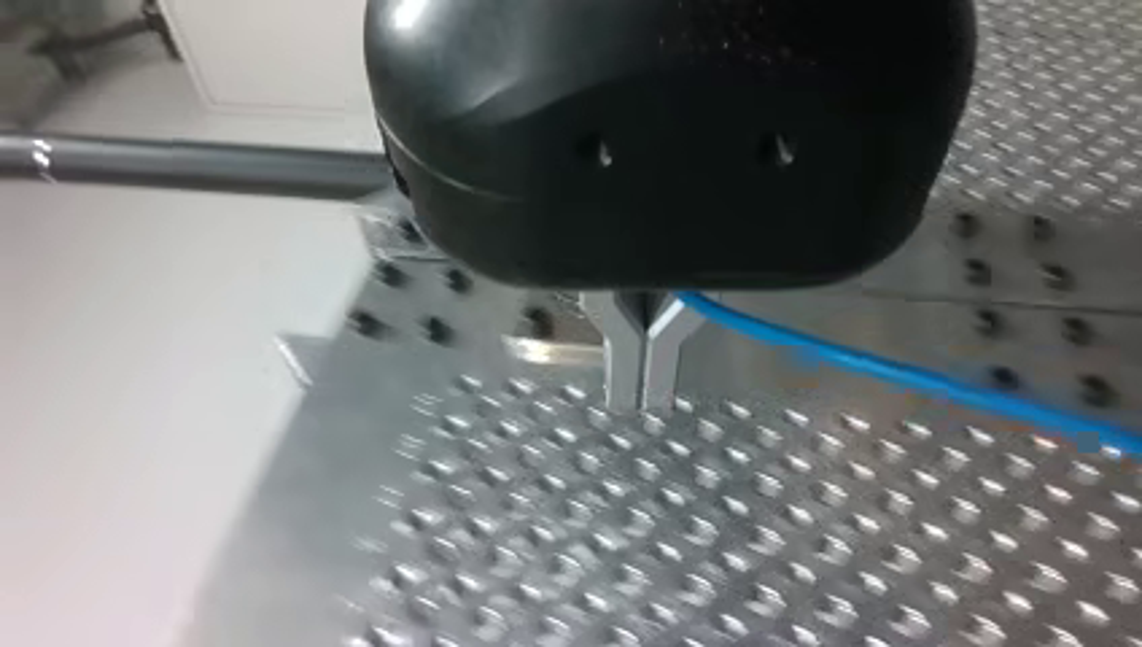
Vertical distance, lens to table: 23.1 cm
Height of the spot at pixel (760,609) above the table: 0.0 cm
